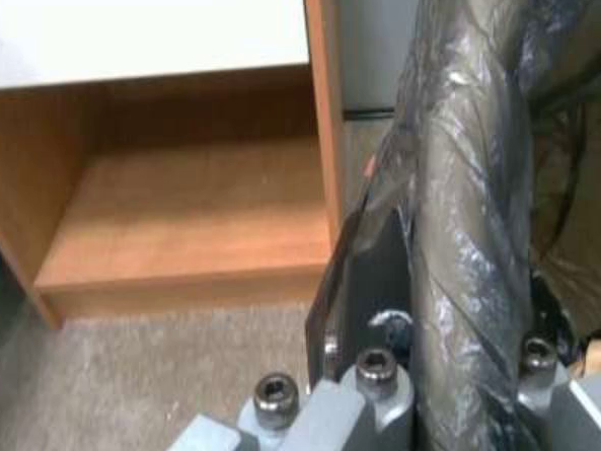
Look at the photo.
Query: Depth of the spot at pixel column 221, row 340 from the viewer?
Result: I'd estimate 61.4 centimeters.
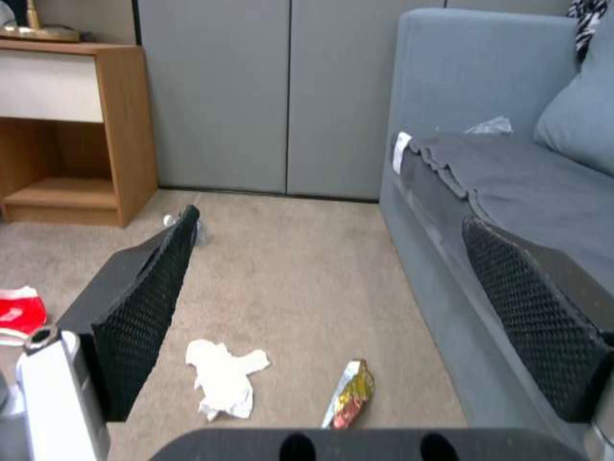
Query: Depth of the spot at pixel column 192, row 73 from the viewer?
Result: I'd estimate 116.0 centimeters.
